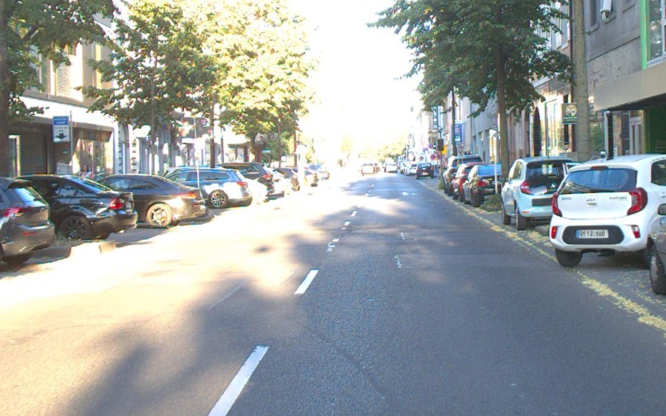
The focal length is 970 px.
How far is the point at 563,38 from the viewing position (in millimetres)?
37495

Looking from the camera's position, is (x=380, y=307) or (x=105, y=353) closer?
(x=105, y=353)

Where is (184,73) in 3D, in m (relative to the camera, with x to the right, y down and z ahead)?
(-4.55, -3.96, 30.18)

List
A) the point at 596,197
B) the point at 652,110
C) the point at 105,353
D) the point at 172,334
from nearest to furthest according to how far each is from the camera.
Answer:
the point at 105,353 → the point at 172,334 → the point at 596,197 → the point at 652,110

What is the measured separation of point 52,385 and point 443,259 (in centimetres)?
906

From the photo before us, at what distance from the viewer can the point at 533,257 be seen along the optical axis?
15.8m

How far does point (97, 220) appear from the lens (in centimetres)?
1980

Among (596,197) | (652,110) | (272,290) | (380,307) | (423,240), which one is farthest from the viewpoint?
(652,110)

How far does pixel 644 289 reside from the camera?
11.2 meters

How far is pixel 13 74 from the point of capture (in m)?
18.9

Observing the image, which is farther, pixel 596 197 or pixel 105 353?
pixel 596 197

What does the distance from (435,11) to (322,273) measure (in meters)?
18.6

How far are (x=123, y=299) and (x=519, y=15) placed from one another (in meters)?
19.7

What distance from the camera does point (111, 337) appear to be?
926cm

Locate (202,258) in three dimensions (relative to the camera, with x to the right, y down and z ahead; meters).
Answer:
(-2.26, 0.84, 17.17)

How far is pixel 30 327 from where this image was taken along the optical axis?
10.2 meters

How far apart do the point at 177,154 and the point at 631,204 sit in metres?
46.6

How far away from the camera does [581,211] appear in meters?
13.5

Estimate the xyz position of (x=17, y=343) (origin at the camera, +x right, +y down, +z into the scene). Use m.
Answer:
(-2.96, 1.21, 9.49)

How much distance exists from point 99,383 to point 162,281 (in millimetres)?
6495

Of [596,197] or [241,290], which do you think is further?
[596,197]

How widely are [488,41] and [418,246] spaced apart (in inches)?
455

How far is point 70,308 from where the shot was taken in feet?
37.1
